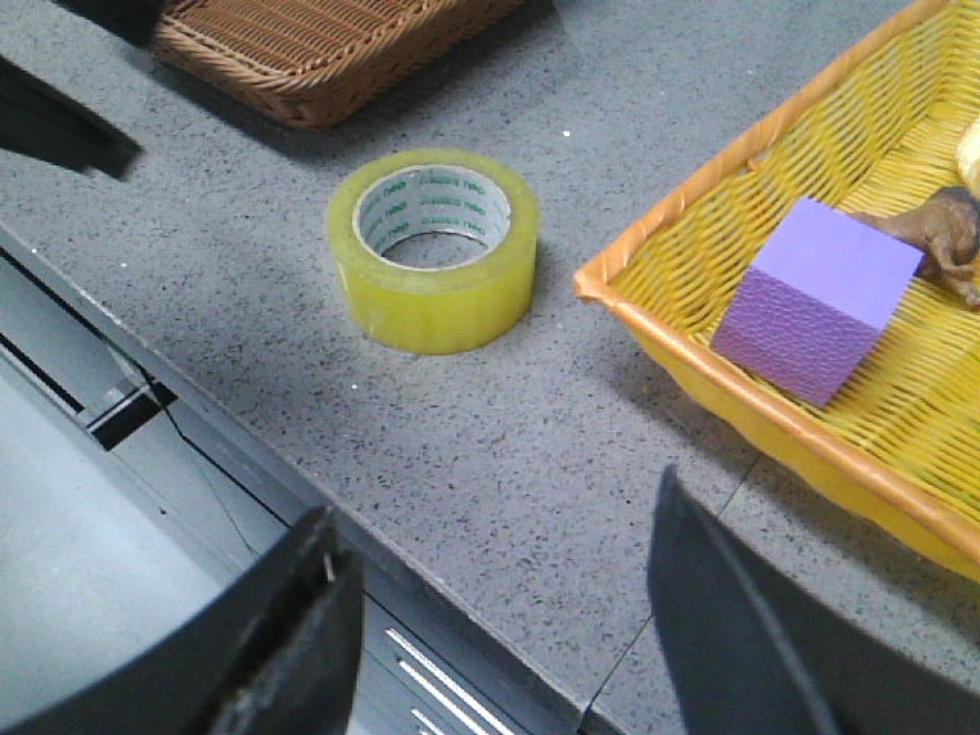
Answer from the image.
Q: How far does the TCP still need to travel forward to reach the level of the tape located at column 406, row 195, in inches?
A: 13.0 in
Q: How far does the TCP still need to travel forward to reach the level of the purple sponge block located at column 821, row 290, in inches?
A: 8.3 in
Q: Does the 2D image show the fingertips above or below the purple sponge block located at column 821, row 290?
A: below
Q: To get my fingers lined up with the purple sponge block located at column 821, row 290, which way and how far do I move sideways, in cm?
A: right 13.7 cm
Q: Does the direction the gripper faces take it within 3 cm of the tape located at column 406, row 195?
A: no
